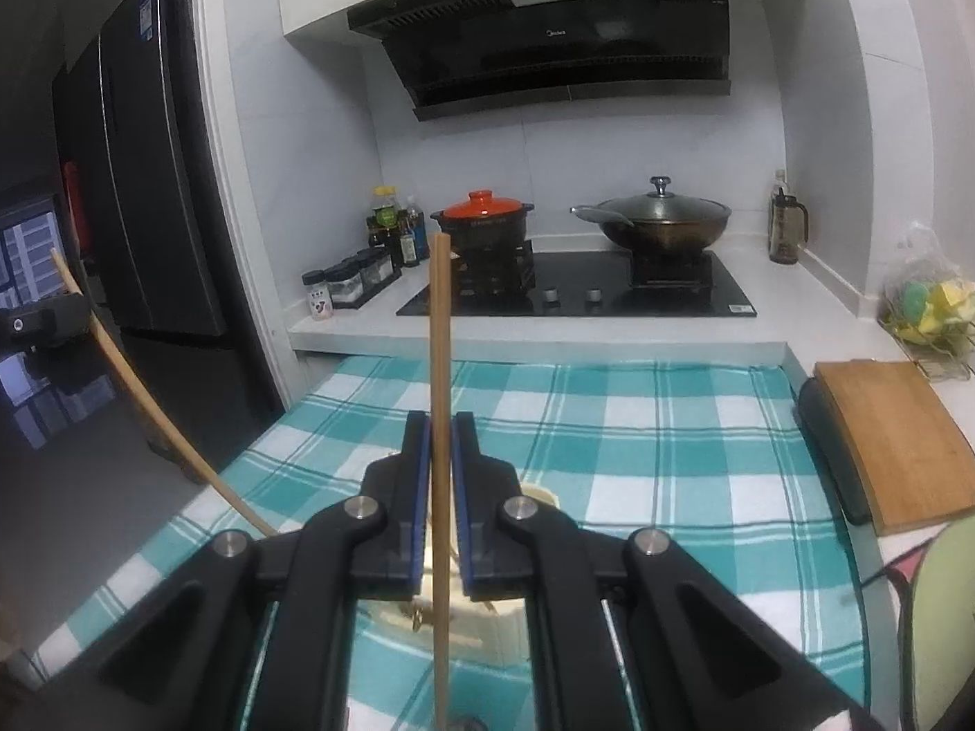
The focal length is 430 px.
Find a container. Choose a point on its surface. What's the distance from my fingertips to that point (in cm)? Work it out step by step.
Where the fingertips would meet: at (440, 427), depth ≈ 12.9 cm
Container: at (320, 301), depth ≈ 96.4 cm
Forward = object depth − fingertip depth = 96.4 − 12.9 = 83.5 cm
Right of the fingertips ≈ -27.3 cm
Down from the fingertips ≈ -5.7 cm
Straight-line distance = √(forward² + right² + down²) = √(83.5² + (-27.3)² + (-5.7)²) = 88.0 cm
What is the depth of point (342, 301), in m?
1.016
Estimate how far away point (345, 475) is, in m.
0.555
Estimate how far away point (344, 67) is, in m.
1.111
